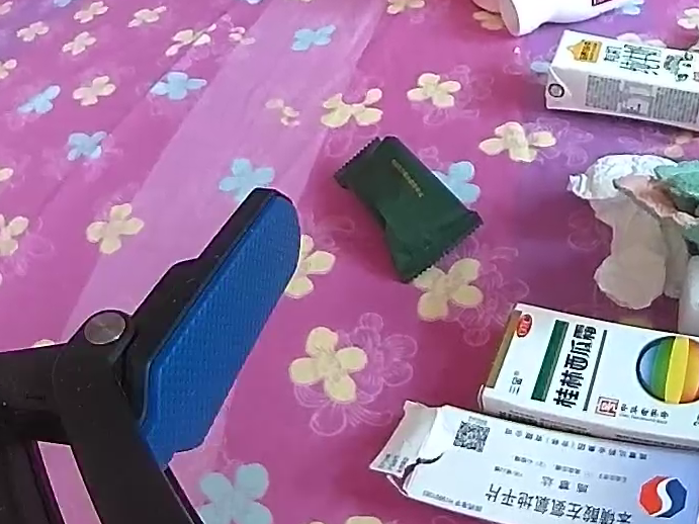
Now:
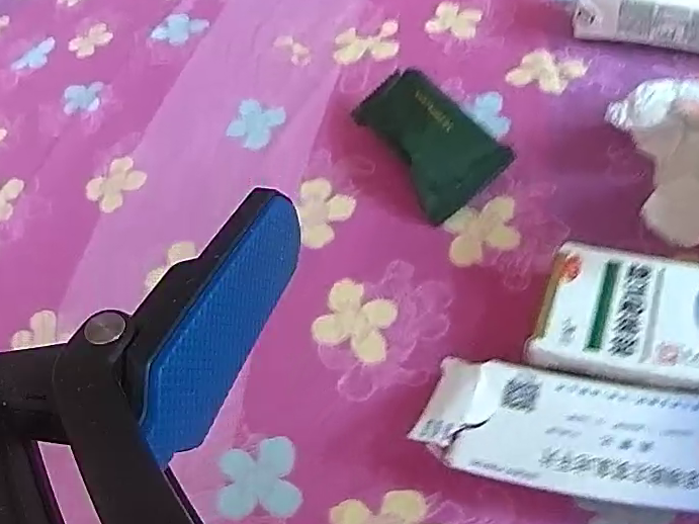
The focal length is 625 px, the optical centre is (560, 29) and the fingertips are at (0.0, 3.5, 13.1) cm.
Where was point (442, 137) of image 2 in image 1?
[415, 202]
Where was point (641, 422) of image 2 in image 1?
[580, 466]
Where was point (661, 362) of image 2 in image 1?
[600, 413]
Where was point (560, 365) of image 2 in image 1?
[509, 412]
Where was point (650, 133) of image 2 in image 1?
[607, 204]
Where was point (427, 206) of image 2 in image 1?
[398, 265]
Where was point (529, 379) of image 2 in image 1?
[480, 423]
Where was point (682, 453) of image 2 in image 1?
[615, 496]
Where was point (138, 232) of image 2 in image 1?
[135, 269]
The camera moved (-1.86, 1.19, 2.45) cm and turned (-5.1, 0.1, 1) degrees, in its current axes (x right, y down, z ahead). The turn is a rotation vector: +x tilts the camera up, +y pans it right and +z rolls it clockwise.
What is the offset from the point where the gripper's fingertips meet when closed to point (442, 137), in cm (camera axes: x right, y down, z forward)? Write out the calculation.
In image 1: (415, 202)
Lens distortion: too large to triangulate
Depth ≈ 28.6 cm
Right of the camera = (x - centre x) × depth / focal length = (442 - 560) × 28.6 / 625 = -5.4 cm
Down from the camera = (y - centre y) × depth / focal length = (137 - 29) × 28.6 / 625 = 4.9 cm
Offset = (right, down, depth) - fingertips = (-5.4, 4.9, 28.6) - (0.0, 3.5, 13.1) = (-5.4, 1.4, 15.5) cm
Would the fingertips close on that exact spot? no
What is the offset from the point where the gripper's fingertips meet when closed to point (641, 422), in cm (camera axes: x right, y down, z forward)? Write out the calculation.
In image 1: (580, 466)
Lens distortion: too large to triangulate
Depth ≈ 18.4 cm
Right of the camera ≈ 2.8 cm
Down from the camera ≈ 13.6 cm
Offset = (right, down, depth) - fingertips = (2.8, 13.6, 18.4) - (0.0, 3.5, 13.1) = (2.8, 10.1, 5.3) cm
Would the fingertips close on that exact spot? no
